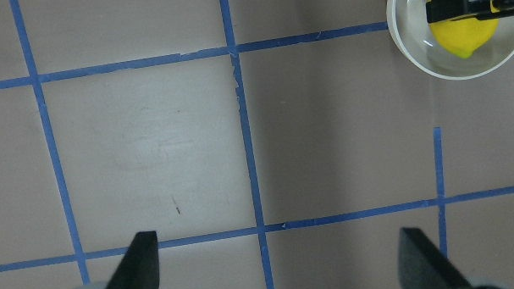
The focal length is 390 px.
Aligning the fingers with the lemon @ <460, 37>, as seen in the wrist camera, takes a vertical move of 3.6 inches up.
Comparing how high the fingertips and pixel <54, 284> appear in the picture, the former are higher.
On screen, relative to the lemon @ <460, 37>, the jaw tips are lower.
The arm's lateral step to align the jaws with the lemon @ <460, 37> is 8.4 inches to the right.
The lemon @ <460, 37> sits 16.4 inches from the camera.
